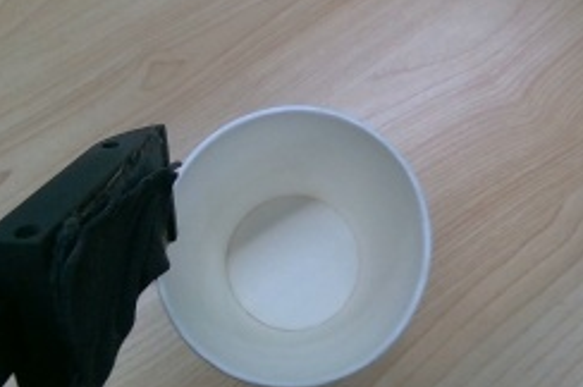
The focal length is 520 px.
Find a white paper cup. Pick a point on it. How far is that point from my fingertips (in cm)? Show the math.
Where the fingertips would meet: at (390, 152), depth: about 11.2 cm
White paper cup: at (292, 283), depth: about 20.8 cm
Ahead = object depth - fingertip depth = 20.8 - 11.2 = 9.6 cm
Right of the fingertips: about -3.0 cm
Down from the fingertips: about 5.4 cm
Distance = sqrt(ahead^2 + right^2 + down^2) = sqrt(9.6^2 + (-3.0)^2 + 5.4^2) = 11.4 cm
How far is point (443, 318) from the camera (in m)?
0.208
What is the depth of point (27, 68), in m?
0.226
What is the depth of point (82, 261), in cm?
6.8
